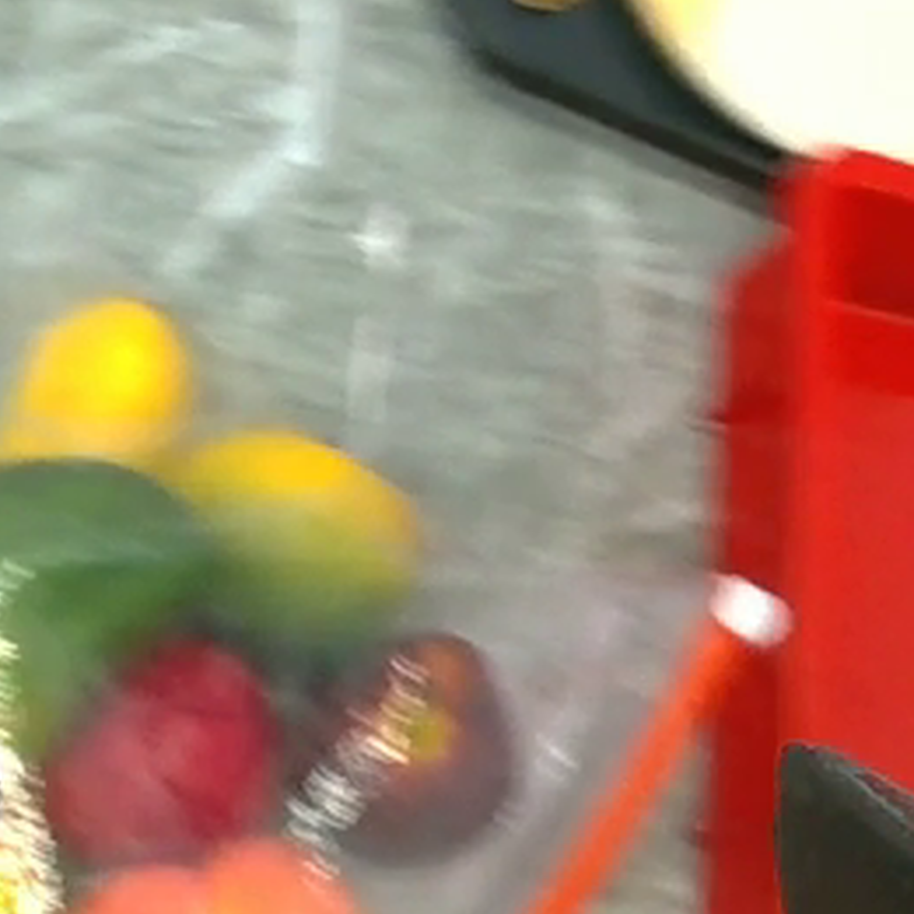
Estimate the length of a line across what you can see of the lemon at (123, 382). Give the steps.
Actual size ≈ 4.5 cm
Endpoints: (22, 378), (190, 386)
Apparent size = √((190 - 22)² + (386 - 378)²) = 168 px
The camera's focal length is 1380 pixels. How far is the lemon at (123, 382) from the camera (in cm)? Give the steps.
Depth = focal length · actual size / apparent size = 1380 · 4.5 / 168 = 37.0 cm
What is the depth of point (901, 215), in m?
0.45
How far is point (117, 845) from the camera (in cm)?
32.0
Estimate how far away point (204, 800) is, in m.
0.33
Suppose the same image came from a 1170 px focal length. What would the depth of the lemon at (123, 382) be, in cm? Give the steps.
Depth = focal length · actual size / apparent size = 1170 · 4.5 / 168 = 31.3 cm
